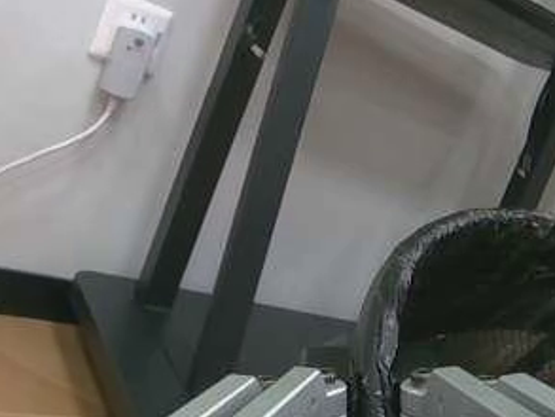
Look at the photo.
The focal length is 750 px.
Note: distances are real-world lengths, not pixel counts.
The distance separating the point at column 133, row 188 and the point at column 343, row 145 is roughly 322 mm.
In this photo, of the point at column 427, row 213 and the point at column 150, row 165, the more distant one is the point at column 427, row 213.
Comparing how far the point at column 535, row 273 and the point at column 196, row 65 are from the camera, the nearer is the point at column 535, row 273.
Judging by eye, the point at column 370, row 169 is 1157 mm from the camera.
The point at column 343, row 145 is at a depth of 1122 mm.
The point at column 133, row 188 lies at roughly 1000 mm from the camera.
